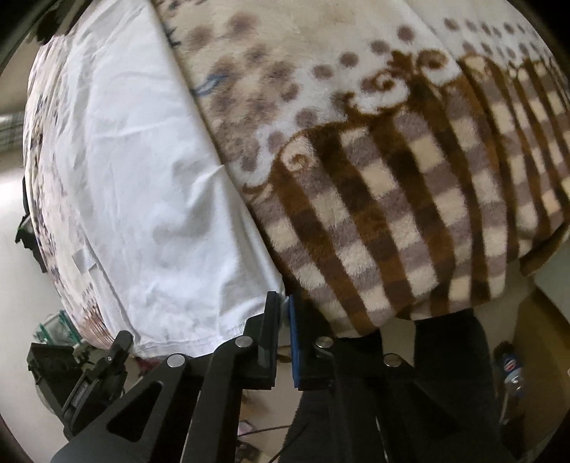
Please compare the spot at [170, 286] and the spot at [224, 253] and say which is nearer to the camera. Answer in a sentence.
Of the spot at [224, 253] and the spot at [170, 286], the one nearer the lens is the spot at [224, 253].

camera to the spot at [187, 268] distance pls
Roughly is fine. Answer in a sentence.
The camera sees the spot at [187, 268] at a depth of 5 inches.

Checking: how far is the spot at [210, 184] from my camera right now? Roughly is fine. Answer in a sentence.
In this image, the depth of the spot at [210, 184] is roughly 4 inches.

Check whether the distance from the camera to the spot at [342, 317] exceeds 3 inches.
Yes

Of the spot at [348, 367] and the spot at [180, 95], which has the smaller depth? Answer in a sentence.
Of the spot at [348, 367] and the spot at [180, 95], the lower depth value goes to the spot at [348, 367].

need distance the spot at [170, 286] to the spot at [342, 317]
Roughly is fine. Answer in a sentence.
The distance from the spot at [170, 286] to the spot at [342, 317] is 5 inches.

